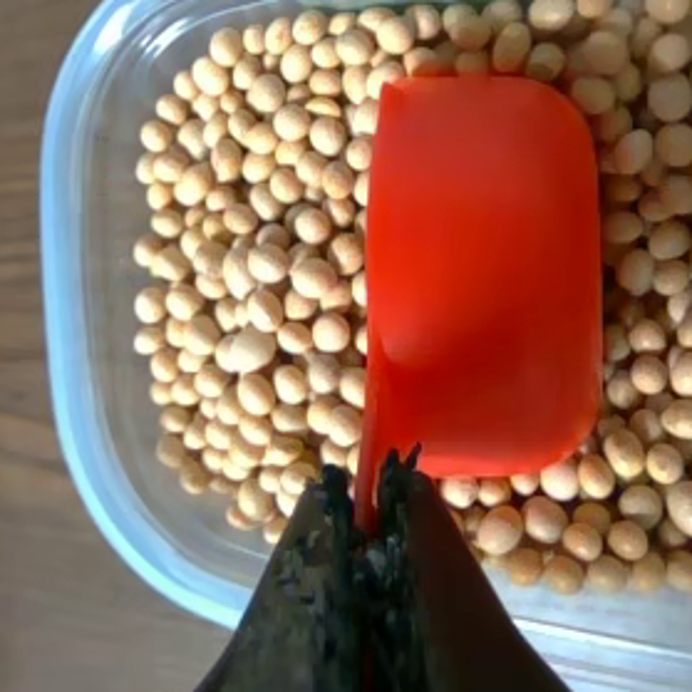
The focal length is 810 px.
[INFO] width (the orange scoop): 32 mm
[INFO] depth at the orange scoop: 112 mm
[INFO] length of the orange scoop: 57 mm
